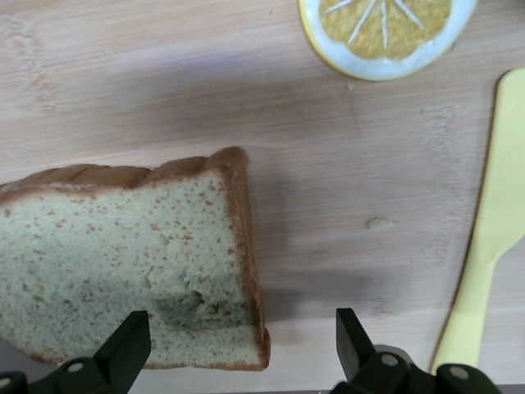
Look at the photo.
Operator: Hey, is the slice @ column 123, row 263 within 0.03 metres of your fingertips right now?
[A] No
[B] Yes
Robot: A
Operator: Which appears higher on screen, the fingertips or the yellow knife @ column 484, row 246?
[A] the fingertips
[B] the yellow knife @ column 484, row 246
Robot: B
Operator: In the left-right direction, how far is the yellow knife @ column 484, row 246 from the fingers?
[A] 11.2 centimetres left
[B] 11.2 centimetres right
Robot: B
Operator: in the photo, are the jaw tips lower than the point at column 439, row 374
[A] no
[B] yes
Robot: A
